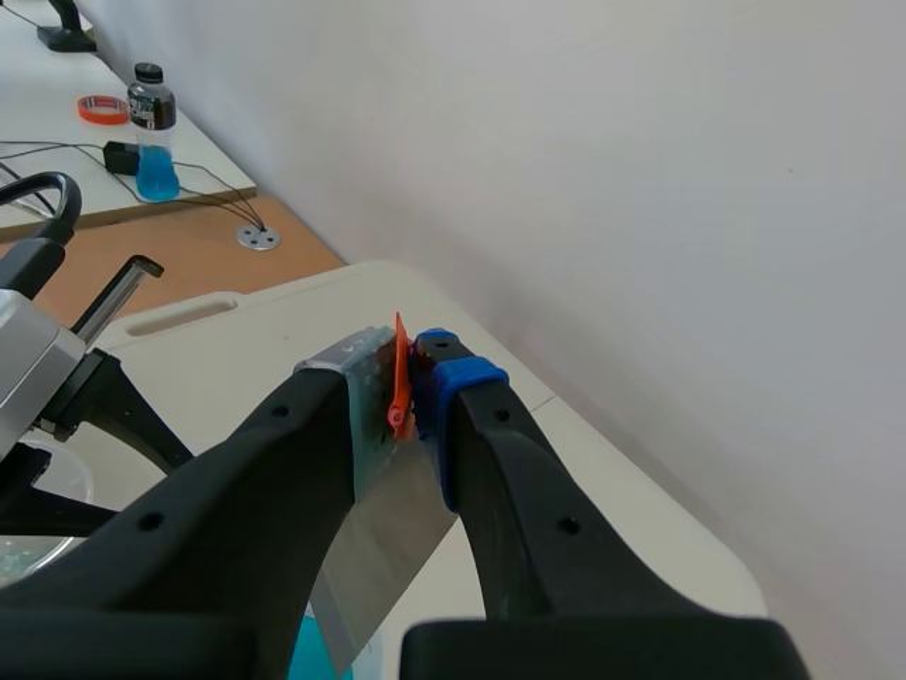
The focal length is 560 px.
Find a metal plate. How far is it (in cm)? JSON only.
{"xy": [249, 237], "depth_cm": 98.1}
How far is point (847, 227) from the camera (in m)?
0.48
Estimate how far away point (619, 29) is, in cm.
54.9
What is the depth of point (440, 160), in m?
0.77
